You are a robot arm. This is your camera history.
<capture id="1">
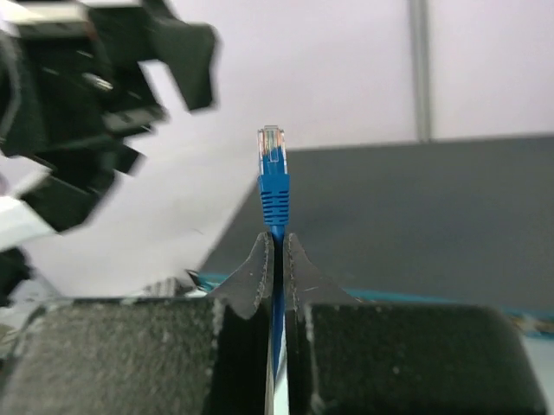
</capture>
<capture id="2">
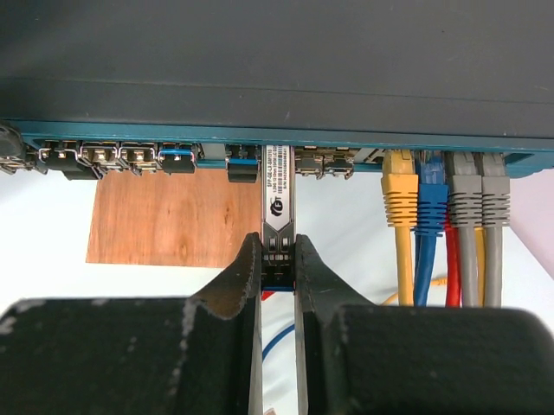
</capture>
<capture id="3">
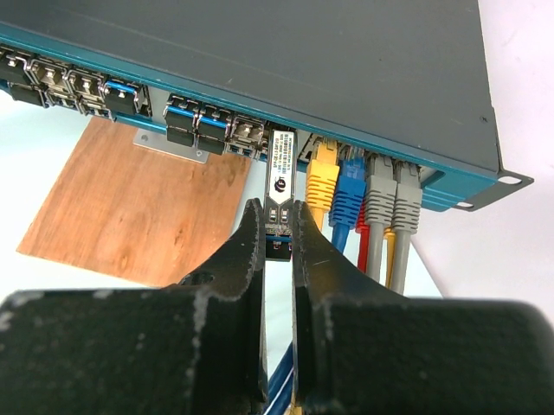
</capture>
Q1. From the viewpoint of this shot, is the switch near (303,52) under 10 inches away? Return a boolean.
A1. true

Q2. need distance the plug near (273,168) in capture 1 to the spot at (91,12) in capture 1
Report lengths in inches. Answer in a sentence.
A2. Going straight from the plug near (273,168) in capture 1 to the spot at (91,12) in capture 1 covers 7.9 inches.

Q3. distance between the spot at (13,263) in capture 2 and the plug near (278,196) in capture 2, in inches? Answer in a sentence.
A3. The segment joining the spot at (13,263) in capture 2 and the plug near (278,196) in capture 2 has a length of 13.3 inches.

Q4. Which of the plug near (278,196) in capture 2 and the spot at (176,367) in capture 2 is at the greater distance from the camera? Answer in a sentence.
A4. Of the plug near (278,196) in capture 2 and the spot at (176,367) in capture 2, the one with the larger depth is the plug near (278,196) in capture 2.

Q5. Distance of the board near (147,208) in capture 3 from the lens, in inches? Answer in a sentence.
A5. In camera coordinates, the board near (147,208) in capture 3 has a depth of 16.5 inches.

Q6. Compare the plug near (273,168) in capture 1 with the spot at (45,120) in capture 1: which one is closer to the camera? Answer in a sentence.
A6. Weighing the plug near (273,168) in capture 1 against the spot at (45,120) in capture 1 for camera distance, the nearer is the plug near (273,168) in capture 1.

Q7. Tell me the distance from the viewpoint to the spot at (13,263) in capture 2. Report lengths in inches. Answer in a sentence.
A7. The range from the camera to the spot at (13,263) in capture 2 is 13.1 inches.

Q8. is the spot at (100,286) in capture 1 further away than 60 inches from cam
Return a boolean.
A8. false

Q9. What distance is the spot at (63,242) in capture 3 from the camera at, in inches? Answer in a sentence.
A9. The image puts the spot at (63,242) in capture 3 at a depth of 15.2 inches.

